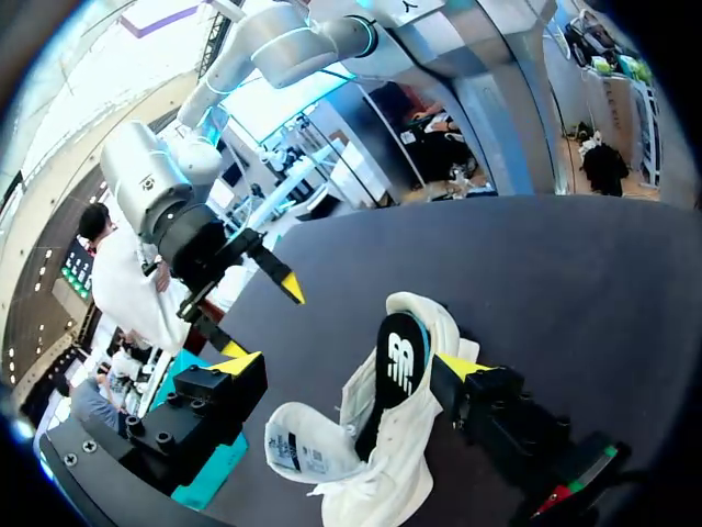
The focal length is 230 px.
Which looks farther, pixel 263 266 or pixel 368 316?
pixel 368 316

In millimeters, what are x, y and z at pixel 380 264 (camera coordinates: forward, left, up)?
(466, -63, 10)

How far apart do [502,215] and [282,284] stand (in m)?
0.367

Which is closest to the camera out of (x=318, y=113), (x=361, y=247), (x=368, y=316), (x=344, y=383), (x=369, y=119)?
(x=344, y=383)

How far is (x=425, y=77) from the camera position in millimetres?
424

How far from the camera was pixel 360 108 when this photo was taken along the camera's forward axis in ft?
5.132

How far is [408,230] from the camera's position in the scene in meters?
0.476

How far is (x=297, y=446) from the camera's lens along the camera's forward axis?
13.3 centimetres

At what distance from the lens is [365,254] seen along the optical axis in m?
0.520

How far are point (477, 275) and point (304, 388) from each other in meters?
0.338

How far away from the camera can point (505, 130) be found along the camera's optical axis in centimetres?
43.1

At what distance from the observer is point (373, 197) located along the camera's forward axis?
2.034 metres

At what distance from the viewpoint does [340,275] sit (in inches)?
20.78

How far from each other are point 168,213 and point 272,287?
57.0cm

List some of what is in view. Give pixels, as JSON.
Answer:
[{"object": "shoe", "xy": [373, 450]}]

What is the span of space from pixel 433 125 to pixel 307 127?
75.04 inches

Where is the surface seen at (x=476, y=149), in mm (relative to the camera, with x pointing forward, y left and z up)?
(617, -427, 398)

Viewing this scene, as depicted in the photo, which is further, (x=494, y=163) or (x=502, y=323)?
(x=494, y=163)
